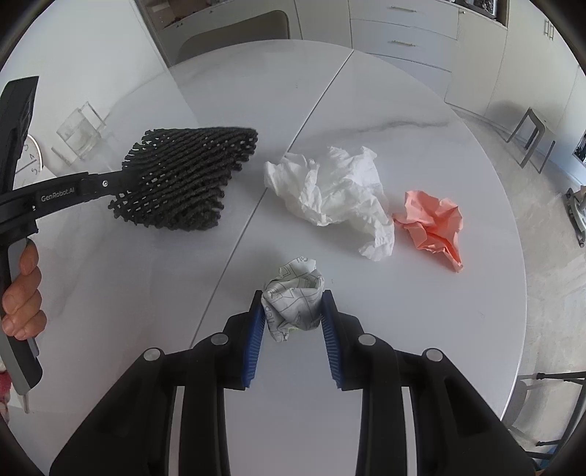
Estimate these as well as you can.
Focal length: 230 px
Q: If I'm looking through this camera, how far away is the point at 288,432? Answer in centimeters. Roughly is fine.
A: 10 cm or so.
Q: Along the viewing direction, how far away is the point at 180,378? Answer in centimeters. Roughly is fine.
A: About 6 cm.
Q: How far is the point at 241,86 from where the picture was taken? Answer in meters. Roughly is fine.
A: The point at 241,86 sits about 0.30 m away.
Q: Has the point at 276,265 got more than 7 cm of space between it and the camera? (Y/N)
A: Y.
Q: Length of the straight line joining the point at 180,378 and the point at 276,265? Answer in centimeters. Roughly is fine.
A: ~10 cm
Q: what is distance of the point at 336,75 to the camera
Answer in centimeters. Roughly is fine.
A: Around 27 cm.
